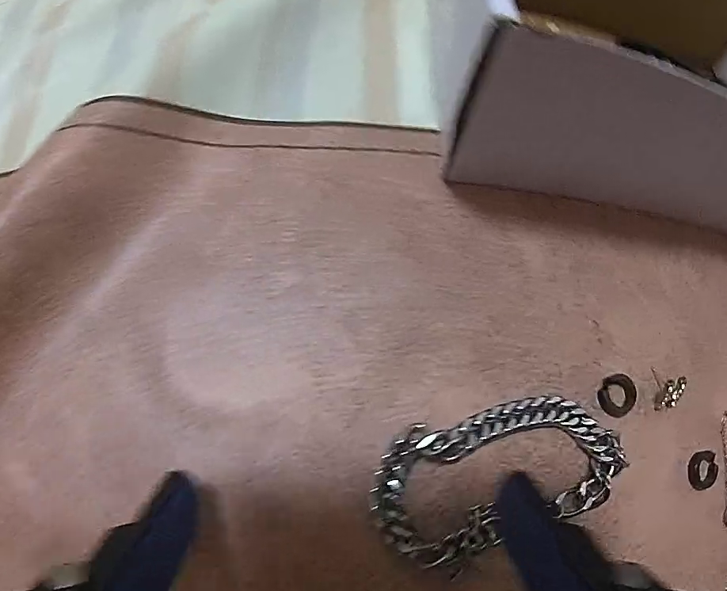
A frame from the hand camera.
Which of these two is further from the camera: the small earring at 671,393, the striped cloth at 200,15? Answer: striped cloth
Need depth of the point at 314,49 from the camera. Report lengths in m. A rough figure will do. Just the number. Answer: 0.17
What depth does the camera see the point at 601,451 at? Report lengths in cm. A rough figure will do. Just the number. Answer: 13
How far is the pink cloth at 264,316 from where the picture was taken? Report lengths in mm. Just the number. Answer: 138
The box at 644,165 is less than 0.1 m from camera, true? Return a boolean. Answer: false
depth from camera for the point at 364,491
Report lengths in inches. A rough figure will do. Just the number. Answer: 5
